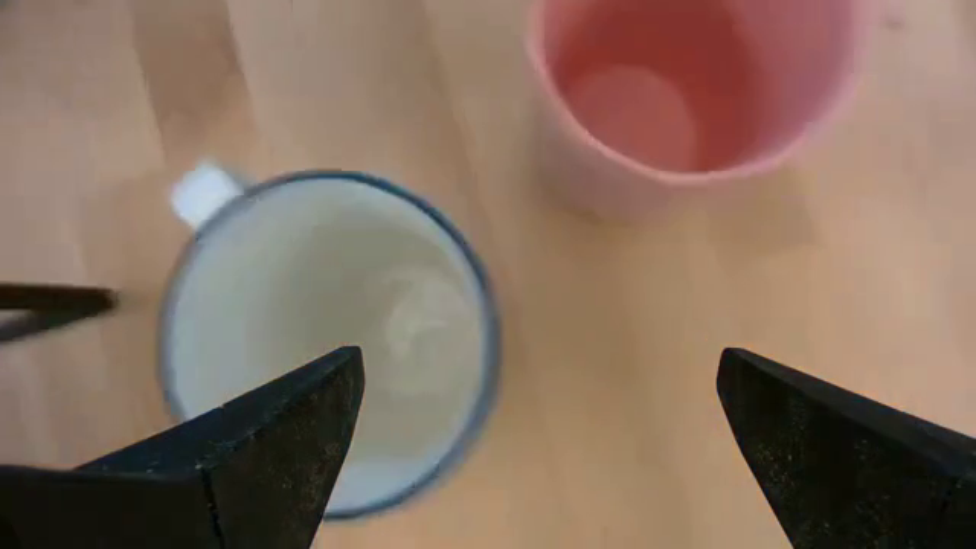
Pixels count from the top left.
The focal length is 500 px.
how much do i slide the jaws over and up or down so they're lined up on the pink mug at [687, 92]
Right by 3.0 in, up by 2.3 in.
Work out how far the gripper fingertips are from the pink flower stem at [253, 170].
Not found.
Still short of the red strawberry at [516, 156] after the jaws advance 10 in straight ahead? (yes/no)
Can't see any red strawberry.
